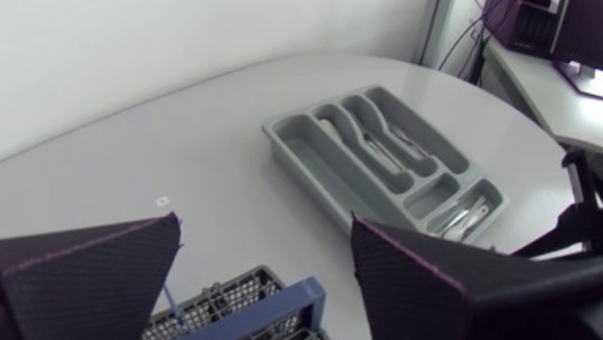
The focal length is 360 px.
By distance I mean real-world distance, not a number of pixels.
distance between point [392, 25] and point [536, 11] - 55.5cm
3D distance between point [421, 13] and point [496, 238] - 99.9cm
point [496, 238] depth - 52.9cm
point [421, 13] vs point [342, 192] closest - point [342, 192]
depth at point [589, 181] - 23.0cm
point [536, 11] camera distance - 98.8cm
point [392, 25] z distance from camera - 113.9cm
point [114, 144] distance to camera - 59.5cm
